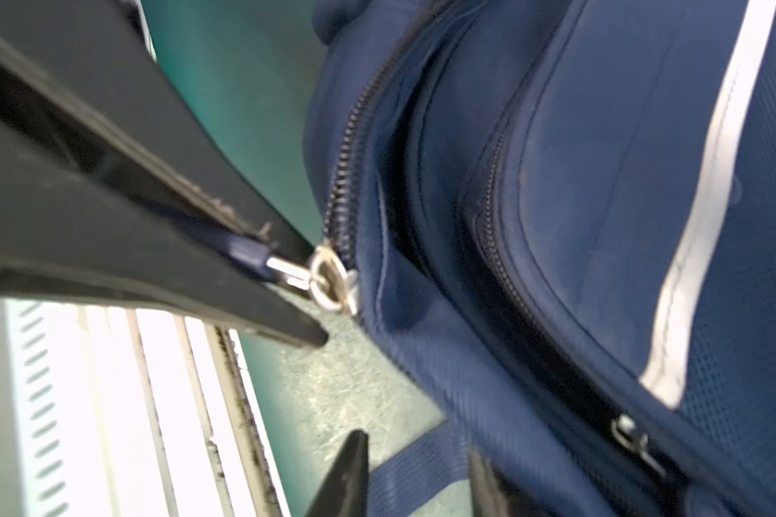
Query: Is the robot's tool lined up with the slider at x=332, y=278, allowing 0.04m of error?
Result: nope
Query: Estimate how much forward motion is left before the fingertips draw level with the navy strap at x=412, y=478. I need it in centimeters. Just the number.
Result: 6.7
